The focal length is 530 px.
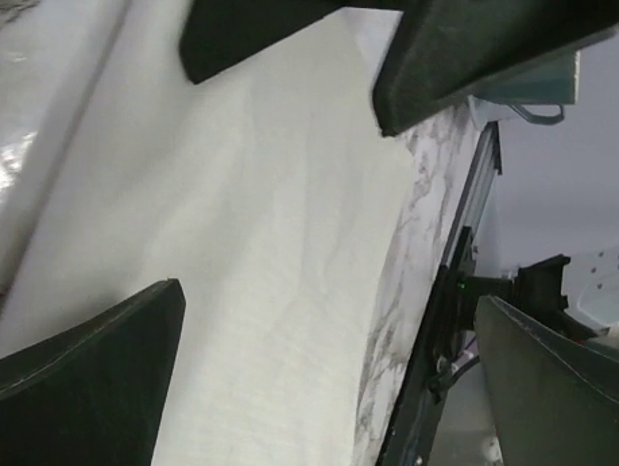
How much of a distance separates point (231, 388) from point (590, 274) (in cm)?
38.6

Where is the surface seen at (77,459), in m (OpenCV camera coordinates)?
(-0.042, 0.041, 0.097)

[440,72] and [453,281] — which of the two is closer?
[440,72]

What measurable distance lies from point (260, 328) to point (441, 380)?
33.9cm

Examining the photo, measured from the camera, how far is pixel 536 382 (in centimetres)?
9.8

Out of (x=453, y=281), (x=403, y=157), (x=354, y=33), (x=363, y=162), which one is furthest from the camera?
(x=453, y=281)

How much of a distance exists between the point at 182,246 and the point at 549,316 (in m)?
0.418

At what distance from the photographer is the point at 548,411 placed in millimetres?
92

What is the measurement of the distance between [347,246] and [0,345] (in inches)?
8.69

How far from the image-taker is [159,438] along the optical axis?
0.197 m

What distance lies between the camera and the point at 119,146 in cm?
17.5

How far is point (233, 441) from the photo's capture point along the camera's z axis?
0.784ft

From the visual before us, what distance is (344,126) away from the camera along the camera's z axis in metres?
0.324

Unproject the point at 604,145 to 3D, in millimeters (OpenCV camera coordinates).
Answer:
(419, -125, 719)

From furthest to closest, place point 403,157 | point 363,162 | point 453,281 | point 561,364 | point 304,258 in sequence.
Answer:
point 453,281, point 403,157, point 363,162, point 304,258, point 561,364

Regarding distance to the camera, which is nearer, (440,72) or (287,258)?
(440,72)

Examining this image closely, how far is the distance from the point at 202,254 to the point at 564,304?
1.321 ft

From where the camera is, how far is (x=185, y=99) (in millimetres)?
200

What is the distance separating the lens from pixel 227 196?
226 mm

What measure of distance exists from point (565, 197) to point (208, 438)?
2.436 feet

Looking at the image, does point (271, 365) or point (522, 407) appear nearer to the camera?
point (522, 407)

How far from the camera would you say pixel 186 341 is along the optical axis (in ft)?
0.682

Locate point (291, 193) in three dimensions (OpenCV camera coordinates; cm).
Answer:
(-0.9, -2.0, 27.2)
